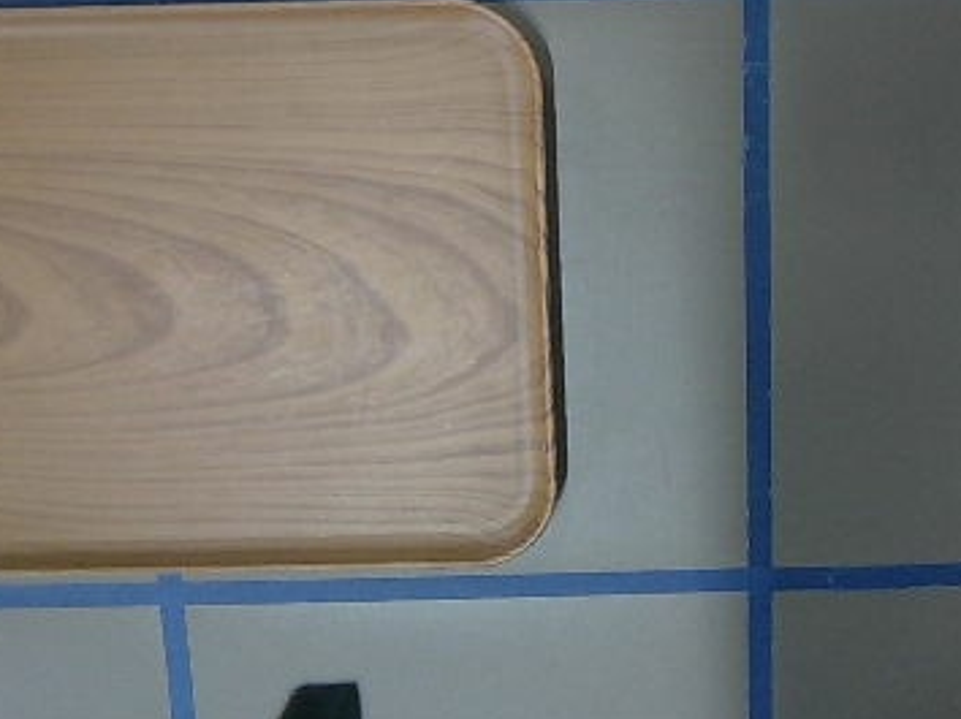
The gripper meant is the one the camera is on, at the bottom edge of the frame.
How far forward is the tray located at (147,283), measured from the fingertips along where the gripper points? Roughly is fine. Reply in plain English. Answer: Moving straight along its axis, the tool tip reaches the level of the tray located at (147,283) after 34 centimetres.
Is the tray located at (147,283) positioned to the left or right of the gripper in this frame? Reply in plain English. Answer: Relative to the end effector, the tray located at (147,283) falls on the left.
